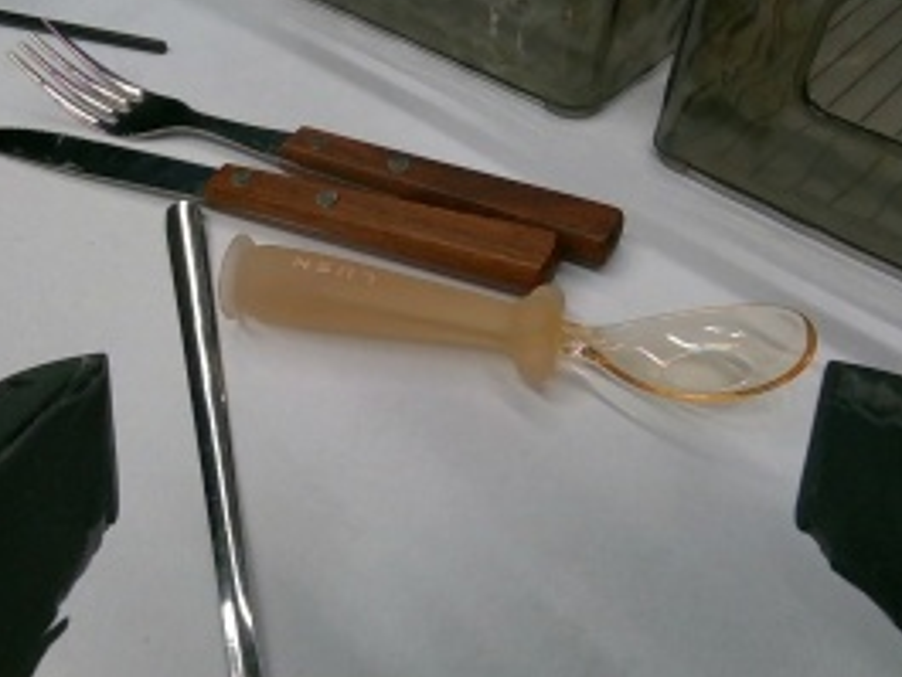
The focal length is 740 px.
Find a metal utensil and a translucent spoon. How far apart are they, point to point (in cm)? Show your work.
Metal utensil: at (188, 273), depth ≈ 19.4 cm
Translucent spoon: at (719, 352), depth ≈ 16.4 cm
Difference across the image ≈ 12.7 cm
Depth difference = 19.4 - 16.4 = 3.0 cm
Distance = sqrt(difference across the image^2 + depth difference^2) = sqrt(12.7^2 + 3.0^2) = 13.0 cm
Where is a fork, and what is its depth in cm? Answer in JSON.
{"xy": [124, 110], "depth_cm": 24.3}
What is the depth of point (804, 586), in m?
0.13
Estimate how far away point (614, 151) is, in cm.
21.3
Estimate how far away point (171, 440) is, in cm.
16.1
